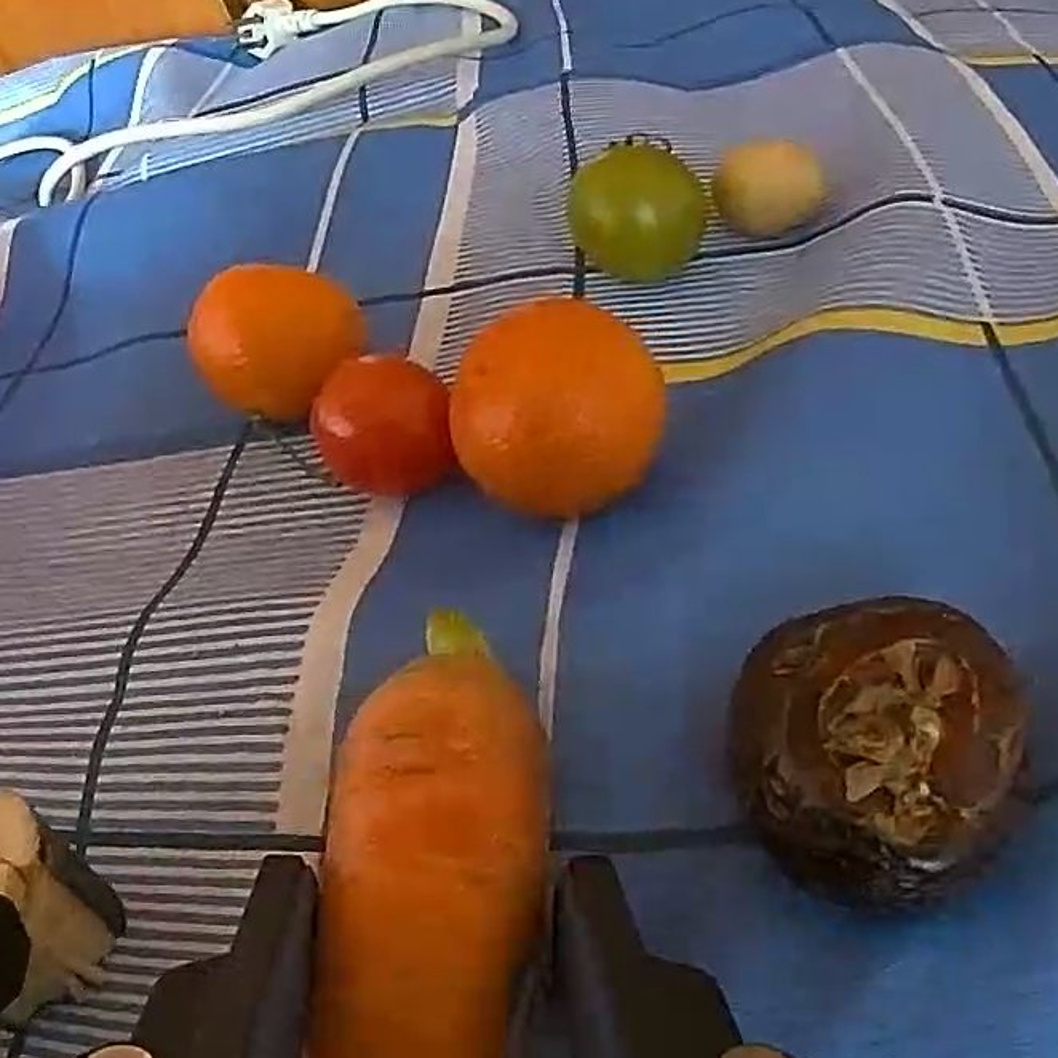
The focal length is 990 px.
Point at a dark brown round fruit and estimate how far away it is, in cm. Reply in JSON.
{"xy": [873, 719], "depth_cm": 11.0}
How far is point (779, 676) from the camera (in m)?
0.122
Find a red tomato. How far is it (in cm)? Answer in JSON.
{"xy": [384, 409], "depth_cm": 18.3}
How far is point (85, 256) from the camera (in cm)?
30.6
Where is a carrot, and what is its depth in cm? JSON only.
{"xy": [438, 806], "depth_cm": 11.6}
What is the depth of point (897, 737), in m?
0.107
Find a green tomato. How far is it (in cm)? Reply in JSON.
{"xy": [633, 200], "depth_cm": 20.7}
